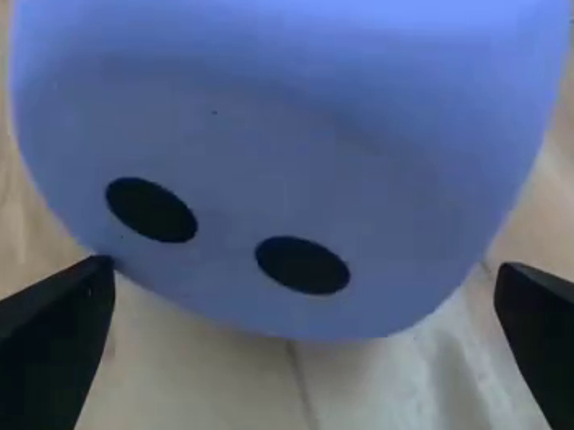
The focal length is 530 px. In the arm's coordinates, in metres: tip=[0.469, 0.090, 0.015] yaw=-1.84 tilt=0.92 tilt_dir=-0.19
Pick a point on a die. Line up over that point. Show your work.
Die: at (291, 107)
Spot straight below the gripper: (308, 280)
Gap right in the image: about -0.002 m
Gap up in the image: about -0.001 m
Image right, in the arm's axes = (cos(yaw), sin(yaw)) = (cos(-1.84), sin(-1.84)) = (-0.266, -0.964)
Image up, in the arm's axes = (-sin(yaw), cos(yaw)) = (0.964, -0.266)
Move = gap right * image right + gap up * image up = -0.002 * (-0.266, -0.964) + (-0.001) * (0.964, -0.266) = (0.000, 0.002) m
Target = tip + move = (0.469, 0.090) + (0.000, 0.002) = (0.469, 0.092) m
Length of the move = sqrt(0.000^2 + 0.002^2) = 0.002 m
Lined up already (within 0.02 m)? 0.002 < 0.02, so yes
